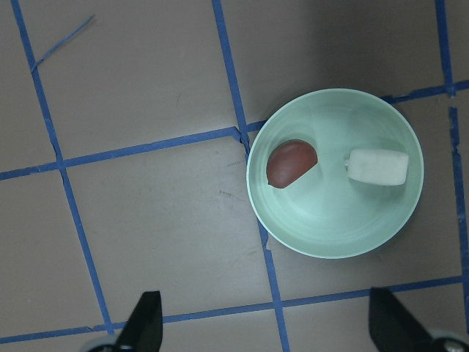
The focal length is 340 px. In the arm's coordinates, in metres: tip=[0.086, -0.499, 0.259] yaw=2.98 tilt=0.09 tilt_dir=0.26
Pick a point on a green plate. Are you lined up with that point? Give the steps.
Green plate: pixel (327, 215)
Going straight down, the gripper lands at: (265, 192)
Offset right in the image ≈ 0.077 m
Offset up in the image ≈ -0.033 m
Image right, in the arm's axes = (cos(yaw), sin(yaw)) = (cos(2.98), sin(2.98)) = (-0.987, 0.161)
Image up, in the arm's axes = (-sin(yaw), cos(yaw)) = (-0.161, -0.987)
Move = offset right × image right + offset up × image up = 0.077 × (-0.987, 0.161) + (-0.033) × (-0.161, -0.987) = (-0.071, 0.045) m
New position = tip + move = (0.086, -0.499) + (-0.071, 0.045) = (0.015, -0.454) m
Length of the move = √((-0.071)² + 0.045²) = 0.084 m
Lined up (within 0.02 m)? 0.084 ≥ 0.02, so no
